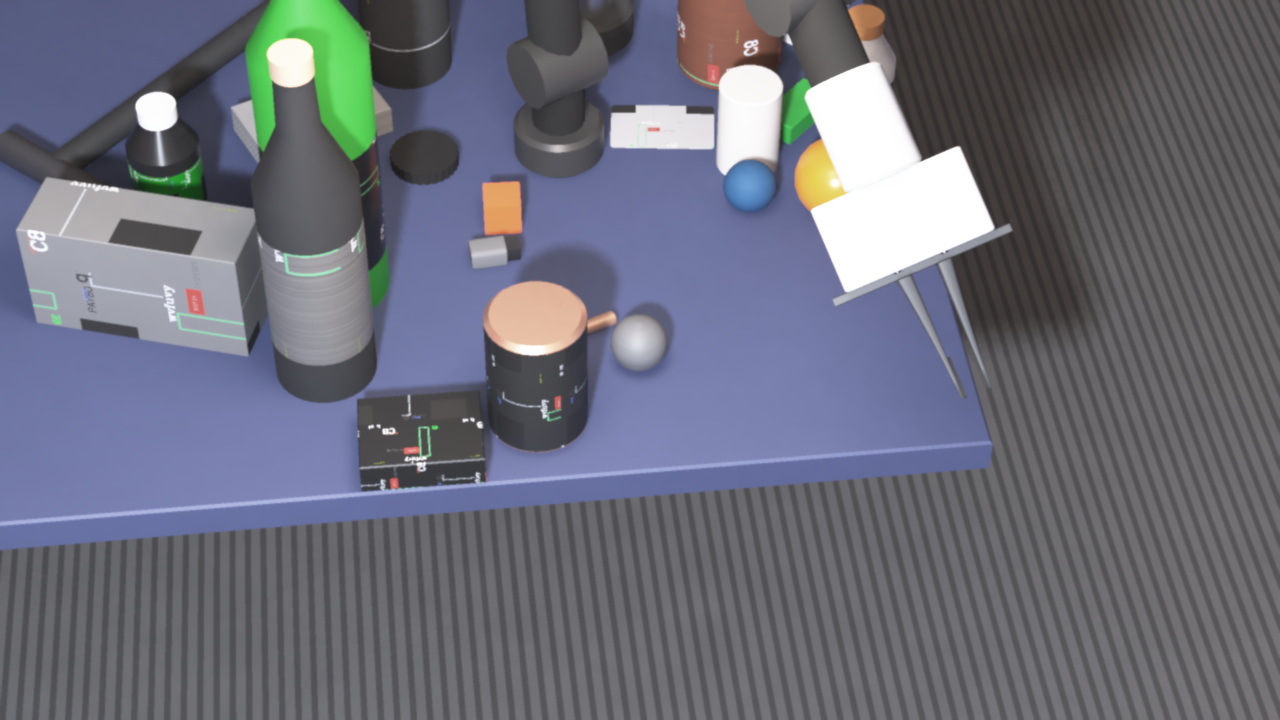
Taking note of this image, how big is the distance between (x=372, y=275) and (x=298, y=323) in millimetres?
120

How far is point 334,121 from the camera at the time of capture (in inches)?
70.70

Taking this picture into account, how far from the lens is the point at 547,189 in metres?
2.04

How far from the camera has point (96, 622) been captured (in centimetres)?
254.2

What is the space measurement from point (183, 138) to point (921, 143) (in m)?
1.33

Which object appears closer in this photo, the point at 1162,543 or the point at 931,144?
the point at 1162,543

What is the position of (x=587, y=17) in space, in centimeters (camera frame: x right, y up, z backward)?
(-4.5, 29.2, -214.3)

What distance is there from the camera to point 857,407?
1.87 meters

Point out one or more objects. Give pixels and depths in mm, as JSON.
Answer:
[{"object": "ball", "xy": [749, 186], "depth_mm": 1993}, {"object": "block", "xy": [502, 208], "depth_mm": 1984}]

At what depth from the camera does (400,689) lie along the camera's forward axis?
248.6 centimetres

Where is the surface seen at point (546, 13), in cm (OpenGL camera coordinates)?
(-7.3, 26.9, -195.3)

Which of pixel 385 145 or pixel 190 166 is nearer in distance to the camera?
pixel 190 166

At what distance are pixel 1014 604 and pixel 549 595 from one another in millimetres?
475

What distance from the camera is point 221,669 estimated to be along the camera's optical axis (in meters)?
2.50

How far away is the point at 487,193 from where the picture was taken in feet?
6.54

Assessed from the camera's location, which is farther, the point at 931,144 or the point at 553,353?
the point at 931,144

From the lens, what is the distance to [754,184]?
199.3cm

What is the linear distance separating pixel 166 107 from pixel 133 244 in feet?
0.43
